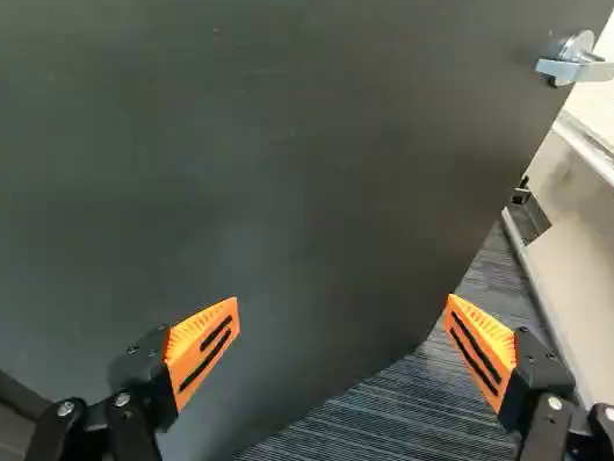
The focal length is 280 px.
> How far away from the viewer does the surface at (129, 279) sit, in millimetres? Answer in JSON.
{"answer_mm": 319}
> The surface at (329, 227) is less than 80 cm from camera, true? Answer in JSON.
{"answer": true}
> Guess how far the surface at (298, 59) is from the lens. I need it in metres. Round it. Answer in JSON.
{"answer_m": 0.26}
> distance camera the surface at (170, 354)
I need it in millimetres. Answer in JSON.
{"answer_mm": 126}
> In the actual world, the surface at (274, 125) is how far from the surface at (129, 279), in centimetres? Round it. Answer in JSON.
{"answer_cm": 23}
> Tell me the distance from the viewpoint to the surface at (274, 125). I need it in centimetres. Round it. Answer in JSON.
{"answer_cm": 28}
